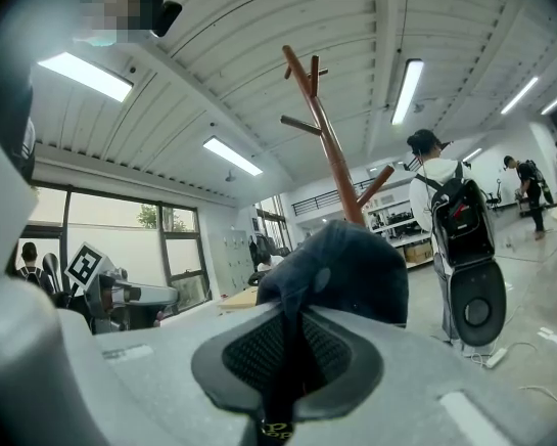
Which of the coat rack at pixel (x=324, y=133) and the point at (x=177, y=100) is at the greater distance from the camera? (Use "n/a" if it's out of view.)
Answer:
the point at (x=177, y=100)
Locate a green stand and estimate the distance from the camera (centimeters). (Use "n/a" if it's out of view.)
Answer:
n/a
